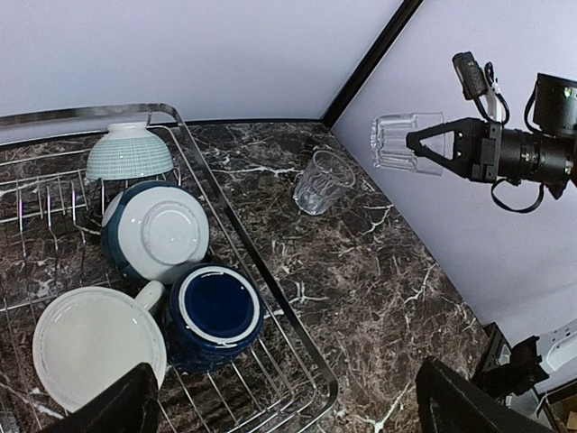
With the spot at pixel 38,400 as zero, what's the depth of the spot at pixel 281,231? Around 11.5in
distance from the spot at pixel 38,400 to the spot at pixel 281,231? Around 16.0in
From this vantage point, how far off is the spot at pixel 353,130? Around 33.1in
